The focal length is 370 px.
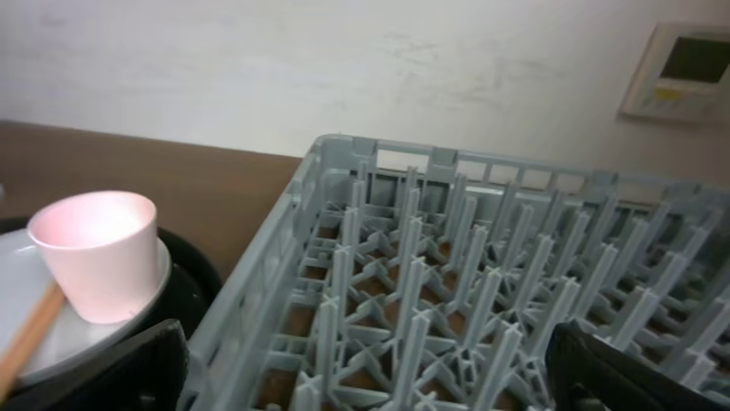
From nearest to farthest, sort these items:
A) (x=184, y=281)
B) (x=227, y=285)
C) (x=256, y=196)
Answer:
(x=227, y=285) < (x=184, y=281) < (x=256, y=196)

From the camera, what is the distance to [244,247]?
1.323ft

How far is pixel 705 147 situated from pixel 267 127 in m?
0.691

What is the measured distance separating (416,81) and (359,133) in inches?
4.69

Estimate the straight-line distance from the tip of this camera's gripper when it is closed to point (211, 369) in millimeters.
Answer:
122

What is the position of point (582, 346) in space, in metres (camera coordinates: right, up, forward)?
(0.048, -0.031, 0.080)

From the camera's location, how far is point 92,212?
0.944ft

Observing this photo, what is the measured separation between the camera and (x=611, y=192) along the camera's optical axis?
1.365ft

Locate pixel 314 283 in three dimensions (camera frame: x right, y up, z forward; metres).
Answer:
(-0.043, -0.070, 0.332)

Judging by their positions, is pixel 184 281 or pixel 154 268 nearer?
pixel 154 268

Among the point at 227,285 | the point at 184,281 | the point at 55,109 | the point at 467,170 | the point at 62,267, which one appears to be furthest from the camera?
the point at 55,109

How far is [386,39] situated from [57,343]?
502 mm

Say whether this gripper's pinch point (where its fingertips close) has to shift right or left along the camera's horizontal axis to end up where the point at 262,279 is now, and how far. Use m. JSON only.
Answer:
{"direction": "left", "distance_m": 0.066}

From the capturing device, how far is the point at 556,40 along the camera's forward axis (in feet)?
1.693

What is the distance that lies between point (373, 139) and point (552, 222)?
22.1 cm

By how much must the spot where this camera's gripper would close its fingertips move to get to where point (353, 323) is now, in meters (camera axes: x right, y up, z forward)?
(-0.007, -0.063, 0.211)

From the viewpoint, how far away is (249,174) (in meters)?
0.560

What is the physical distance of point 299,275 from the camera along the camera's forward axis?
34.1 centimetres

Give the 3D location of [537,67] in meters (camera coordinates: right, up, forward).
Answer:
(0.256, 0.199, 0.535)

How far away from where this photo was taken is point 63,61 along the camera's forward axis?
588mm

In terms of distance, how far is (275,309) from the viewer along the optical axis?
275 millimetres

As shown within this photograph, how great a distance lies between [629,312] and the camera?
0.314 metres

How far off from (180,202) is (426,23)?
41.2 centimetres

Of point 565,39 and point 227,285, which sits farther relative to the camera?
point 565,39

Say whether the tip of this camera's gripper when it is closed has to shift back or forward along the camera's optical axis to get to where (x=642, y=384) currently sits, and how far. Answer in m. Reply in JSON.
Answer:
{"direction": "back", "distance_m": 0.031}

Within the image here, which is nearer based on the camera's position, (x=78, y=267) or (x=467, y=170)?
(x=78, y=267)

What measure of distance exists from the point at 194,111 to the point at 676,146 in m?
0.771
